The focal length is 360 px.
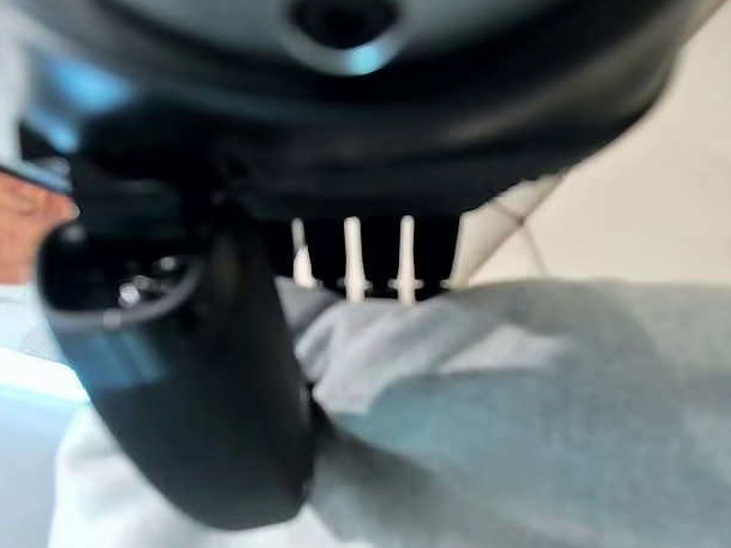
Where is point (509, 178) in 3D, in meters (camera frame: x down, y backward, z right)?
(-0.017, -0.065, 0.026)

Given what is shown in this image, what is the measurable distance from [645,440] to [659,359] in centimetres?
2.2

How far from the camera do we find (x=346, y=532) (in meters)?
0.10

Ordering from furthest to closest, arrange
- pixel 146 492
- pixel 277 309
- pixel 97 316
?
1. pixel 146 492
2. pixel 277 309
3. pixel 97 316

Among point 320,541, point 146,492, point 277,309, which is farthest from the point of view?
point 146,492

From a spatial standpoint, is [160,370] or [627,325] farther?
[627,325]

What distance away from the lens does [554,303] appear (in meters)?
0.12

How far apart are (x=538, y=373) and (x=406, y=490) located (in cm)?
5.0

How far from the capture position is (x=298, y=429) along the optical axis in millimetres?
91

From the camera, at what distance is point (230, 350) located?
67 mm

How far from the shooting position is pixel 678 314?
0.10m

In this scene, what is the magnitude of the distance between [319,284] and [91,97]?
0.336 ft

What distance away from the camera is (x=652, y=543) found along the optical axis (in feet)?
0.27

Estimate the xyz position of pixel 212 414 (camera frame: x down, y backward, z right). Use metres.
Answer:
(0.027, -0.071, -0.030)

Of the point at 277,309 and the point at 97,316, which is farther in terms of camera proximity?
the point at 277,309

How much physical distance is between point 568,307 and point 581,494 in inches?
2.05

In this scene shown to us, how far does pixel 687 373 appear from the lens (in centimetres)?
9.2

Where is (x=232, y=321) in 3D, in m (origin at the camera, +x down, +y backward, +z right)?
(0.009, -0.066, -0.024)

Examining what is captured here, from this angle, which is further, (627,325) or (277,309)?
(627,325)

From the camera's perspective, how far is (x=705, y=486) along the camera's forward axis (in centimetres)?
7.9

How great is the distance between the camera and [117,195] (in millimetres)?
58

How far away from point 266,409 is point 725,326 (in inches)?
4.83

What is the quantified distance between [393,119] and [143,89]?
3.3 cm
